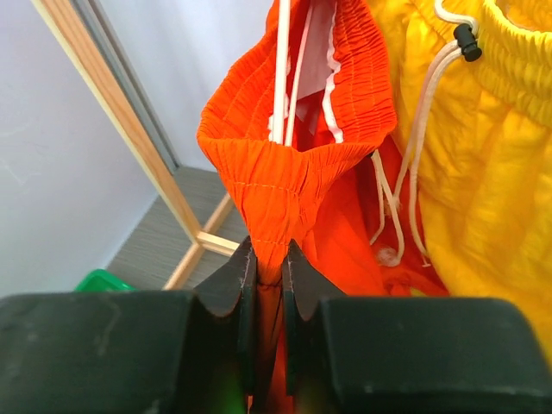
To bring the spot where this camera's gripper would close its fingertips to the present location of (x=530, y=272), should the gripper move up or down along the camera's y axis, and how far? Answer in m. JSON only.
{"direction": "down", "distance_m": 0.027}

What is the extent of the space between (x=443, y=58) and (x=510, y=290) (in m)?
0.18

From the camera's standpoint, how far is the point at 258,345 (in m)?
0.10

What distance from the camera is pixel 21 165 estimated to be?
45.9 cm

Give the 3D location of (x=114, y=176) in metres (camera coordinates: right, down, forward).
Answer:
(-0.294, -0.055, 0.606)

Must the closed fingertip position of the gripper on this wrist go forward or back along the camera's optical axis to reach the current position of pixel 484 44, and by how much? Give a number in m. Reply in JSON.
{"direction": "forward", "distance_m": 0.025}

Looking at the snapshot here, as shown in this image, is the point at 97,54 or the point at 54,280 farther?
the point at 54,280

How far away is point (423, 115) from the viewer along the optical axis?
22.9 centimetres

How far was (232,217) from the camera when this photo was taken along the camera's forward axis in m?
0.62

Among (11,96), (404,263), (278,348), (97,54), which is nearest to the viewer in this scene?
(278,348)

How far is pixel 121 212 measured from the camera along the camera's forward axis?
63.6 centimetres

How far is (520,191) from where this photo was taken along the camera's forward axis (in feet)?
0.66

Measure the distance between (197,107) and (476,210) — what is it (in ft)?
1.58

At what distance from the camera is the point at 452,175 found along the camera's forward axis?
254 millimetres

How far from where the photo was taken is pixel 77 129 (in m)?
0.52

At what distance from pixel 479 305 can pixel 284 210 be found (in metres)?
0.08

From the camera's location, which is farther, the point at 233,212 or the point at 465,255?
the point at 233,212

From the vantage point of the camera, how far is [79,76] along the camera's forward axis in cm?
51.1

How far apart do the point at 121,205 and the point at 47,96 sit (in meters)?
0.23

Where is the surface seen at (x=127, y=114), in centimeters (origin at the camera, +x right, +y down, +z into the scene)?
(-16.3, -10.0, 36.5)

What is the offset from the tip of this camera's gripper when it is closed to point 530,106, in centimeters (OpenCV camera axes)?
(13.1, -6.9, 1.9)

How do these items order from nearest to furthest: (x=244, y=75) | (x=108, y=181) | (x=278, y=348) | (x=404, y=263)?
1. (x=278, y=348)
2. (x=244, y=75)
3. (x=404, y=263)
4. (x=108, y=181)

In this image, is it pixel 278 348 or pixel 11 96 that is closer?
pixel 278 348

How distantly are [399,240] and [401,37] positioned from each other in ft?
0.62

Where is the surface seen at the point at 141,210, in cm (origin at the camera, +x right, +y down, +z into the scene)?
(-26.7, 0.8, 66.4)

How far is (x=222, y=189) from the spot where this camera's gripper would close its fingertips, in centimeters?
53.6

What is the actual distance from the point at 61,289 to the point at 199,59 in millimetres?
433
